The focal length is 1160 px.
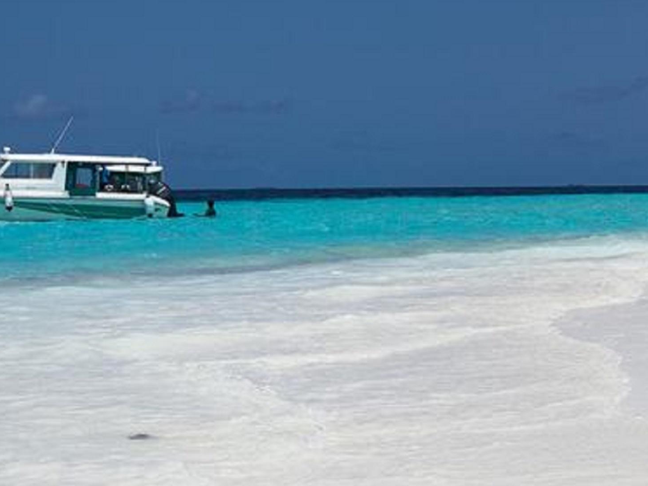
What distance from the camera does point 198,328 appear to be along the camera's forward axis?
10.3 metres

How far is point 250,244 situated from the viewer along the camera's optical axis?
29541mm

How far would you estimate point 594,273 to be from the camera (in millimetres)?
15900

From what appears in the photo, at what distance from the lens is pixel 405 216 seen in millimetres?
55703

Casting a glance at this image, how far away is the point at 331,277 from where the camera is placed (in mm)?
17045

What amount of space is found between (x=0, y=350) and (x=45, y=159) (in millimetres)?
35168

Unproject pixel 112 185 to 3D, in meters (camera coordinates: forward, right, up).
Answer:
(45.46, -8.10, 2.20)

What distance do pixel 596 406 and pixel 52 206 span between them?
38.7 metres

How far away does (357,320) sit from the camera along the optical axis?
34.5 feet

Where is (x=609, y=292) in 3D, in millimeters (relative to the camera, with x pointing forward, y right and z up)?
(12772, 3206, -549)

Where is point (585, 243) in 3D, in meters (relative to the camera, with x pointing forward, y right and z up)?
(26.02, 5.97, -0.01)

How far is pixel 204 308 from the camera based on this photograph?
12.3 metres

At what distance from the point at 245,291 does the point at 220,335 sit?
4.95 metres

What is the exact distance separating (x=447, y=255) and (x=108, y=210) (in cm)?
2404

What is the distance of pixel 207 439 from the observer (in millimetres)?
5377

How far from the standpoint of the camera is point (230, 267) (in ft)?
66.4
